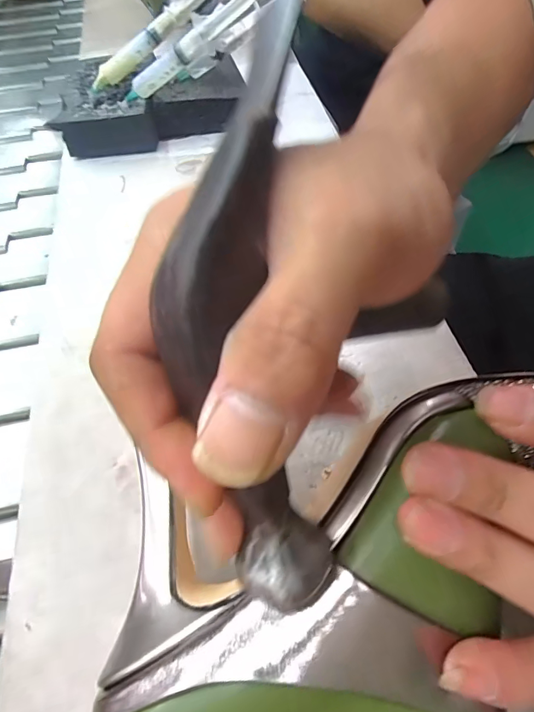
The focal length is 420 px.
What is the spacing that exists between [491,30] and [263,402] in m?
0.249

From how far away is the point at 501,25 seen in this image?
208mm

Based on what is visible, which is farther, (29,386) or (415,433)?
(29,386)

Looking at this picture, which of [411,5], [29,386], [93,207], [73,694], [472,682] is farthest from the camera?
[411,5]

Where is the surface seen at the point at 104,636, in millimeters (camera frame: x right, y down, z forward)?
(-66, 114, 186)

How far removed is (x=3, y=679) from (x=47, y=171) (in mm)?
441

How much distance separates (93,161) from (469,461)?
37.7 cm

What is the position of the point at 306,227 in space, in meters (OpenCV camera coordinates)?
(0.010, -0.031, 0.097)

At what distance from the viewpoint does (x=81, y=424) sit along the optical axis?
23.6 centimetres

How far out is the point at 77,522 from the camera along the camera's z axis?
0.209 metres

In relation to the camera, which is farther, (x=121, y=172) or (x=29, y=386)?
(x=121, y=172)

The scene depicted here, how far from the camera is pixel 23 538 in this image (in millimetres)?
209

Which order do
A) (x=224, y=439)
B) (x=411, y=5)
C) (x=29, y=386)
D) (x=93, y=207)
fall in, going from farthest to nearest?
(x=411, y=5) → (x=93, y=207) → (x=29, y=386) → (x=224, y=439)

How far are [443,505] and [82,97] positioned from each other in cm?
41.9

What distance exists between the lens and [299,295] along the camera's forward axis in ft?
0.292

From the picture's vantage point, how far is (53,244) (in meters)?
0.383

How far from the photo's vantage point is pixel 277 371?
86 millimetres

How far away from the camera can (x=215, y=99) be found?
355 mm

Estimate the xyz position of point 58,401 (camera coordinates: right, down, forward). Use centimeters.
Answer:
(-12.1, 2.5, 25.4)

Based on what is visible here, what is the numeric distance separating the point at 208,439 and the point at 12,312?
32.9 cm

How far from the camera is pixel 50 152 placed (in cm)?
47.9

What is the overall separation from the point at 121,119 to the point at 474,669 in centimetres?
39.9

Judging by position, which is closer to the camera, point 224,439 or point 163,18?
point 224,439
